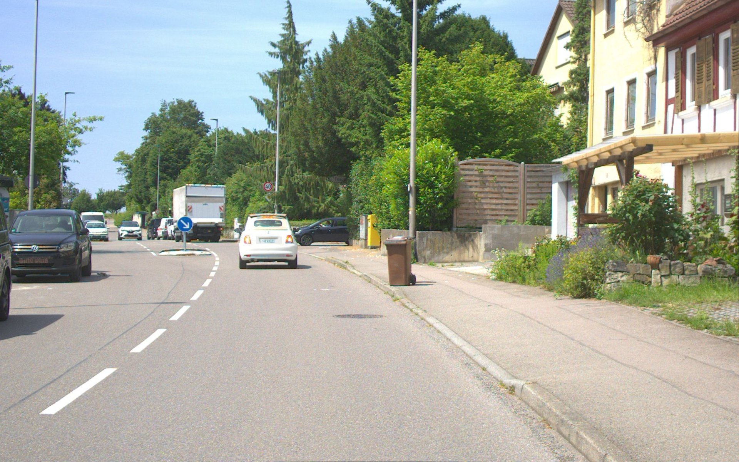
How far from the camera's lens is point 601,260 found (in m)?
19.2

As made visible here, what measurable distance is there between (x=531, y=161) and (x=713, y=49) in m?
18.3

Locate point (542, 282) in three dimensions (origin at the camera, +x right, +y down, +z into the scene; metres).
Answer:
(3.21, 1.01, 24.08)

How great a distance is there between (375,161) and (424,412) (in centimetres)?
4080

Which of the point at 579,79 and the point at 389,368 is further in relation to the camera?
the point at 579,79

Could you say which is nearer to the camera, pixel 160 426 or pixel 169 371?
pixel 160 426

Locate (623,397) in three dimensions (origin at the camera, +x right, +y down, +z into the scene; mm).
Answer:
(1921, 1275, 9867)

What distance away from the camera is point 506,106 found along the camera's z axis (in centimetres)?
4237

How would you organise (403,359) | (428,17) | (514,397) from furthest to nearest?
(428,17), (403,359), (514,397)

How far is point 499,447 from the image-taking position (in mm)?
8567

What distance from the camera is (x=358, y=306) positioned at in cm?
2173

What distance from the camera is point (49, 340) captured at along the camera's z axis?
52.0 ft

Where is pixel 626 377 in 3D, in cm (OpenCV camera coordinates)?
(216, 125, 1098)

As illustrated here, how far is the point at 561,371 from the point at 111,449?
189 inches

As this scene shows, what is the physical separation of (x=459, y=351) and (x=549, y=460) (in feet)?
20.7

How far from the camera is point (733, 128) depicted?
23.5 meters

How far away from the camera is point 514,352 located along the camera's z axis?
13890 millimetres

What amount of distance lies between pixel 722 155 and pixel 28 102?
3716 centimetres

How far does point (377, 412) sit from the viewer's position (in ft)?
33.2

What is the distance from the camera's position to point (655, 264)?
62.2ft

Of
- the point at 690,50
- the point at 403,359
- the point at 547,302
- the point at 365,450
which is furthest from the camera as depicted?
the point at 690,50

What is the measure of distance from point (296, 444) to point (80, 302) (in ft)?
47.4

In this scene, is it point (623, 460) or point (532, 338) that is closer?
point (623, 460)
